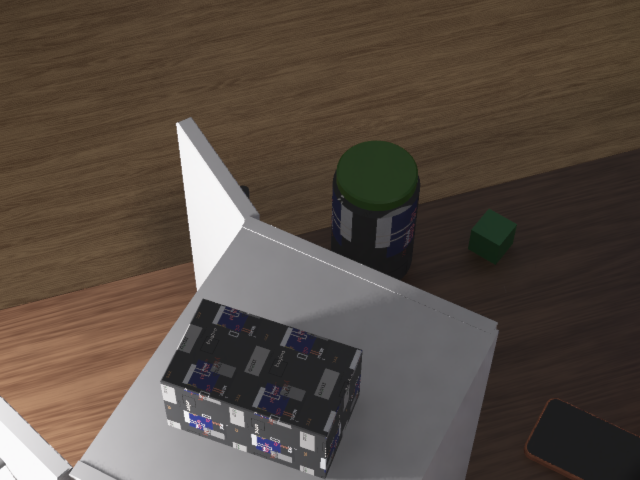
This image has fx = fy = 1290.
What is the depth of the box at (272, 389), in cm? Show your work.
Actual size ≈ 12.9 cm
Edge pixels: (173, 355), (349, 416)
Apparent size = √((349 - 173)² + (416 - 355)²) = 186 px
Distance = focal length × actual size / apparent size = 1290 × 12.9 / 186 = 89.5 cm
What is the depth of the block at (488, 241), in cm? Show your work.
Actual size ≈ 4.6 cm
Edge pixels: (481, 255), (502, 217)
Apparent size = √((502 - 481)² + (255 - 217)²) = 43 px
Distance = focal length × actual size / apparent size = 1290 × 4.6 / 43 = 138.0 cm
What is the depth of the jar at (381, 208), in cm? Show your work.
Actual size ≈ 8.2 cm
Edge pixels: (332, 203), (416, 213)
Apparent size = √((416 - 332)² + (213 - 203)²) = 85 px
Distance = focal length × actual size / apparent size = 1290 × 8.2 / 85 = 124.4 cm
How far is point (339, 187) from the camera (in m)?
1.227
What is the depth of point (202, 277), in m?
1.245
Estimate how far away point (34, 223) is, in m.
2.534
